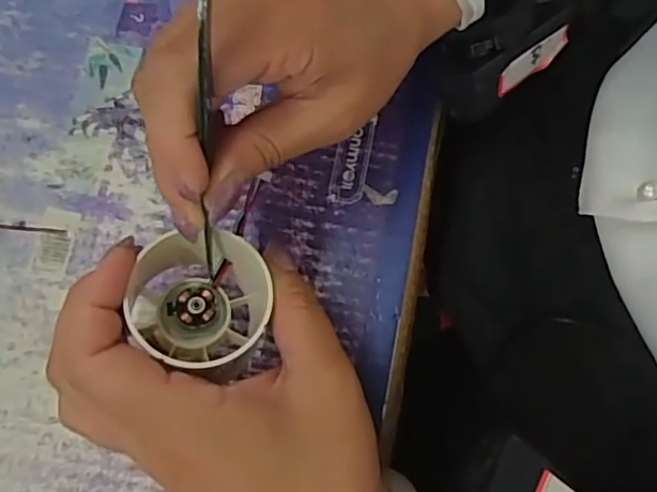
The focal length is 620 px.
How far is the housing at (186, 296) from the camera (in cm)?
23.6
